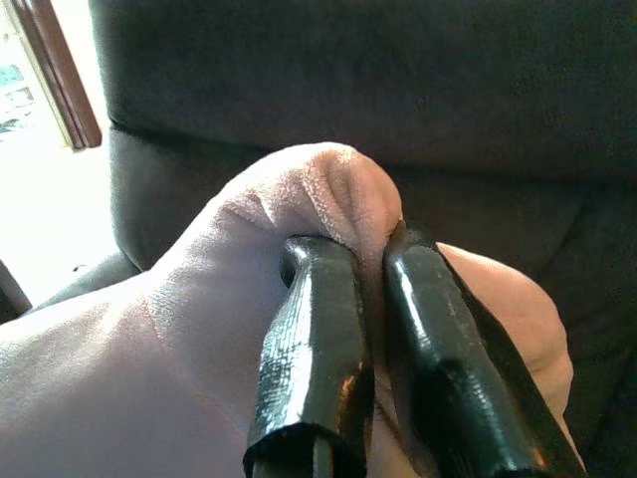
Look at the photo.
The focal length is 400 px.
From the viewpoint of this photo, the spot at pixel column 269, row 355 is 6.1 cm away.
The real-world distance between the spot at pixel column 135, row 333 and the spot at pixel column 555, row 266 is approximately 37.6 cm.
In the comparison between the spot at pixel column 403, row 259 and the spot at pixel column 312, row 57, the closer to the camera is the spot at pixel column 403, row 259.
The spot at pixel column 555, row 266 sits 37.4 cm from the camera.
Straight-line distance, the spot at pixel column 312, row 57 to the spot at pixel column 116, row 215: 35.2 cm.
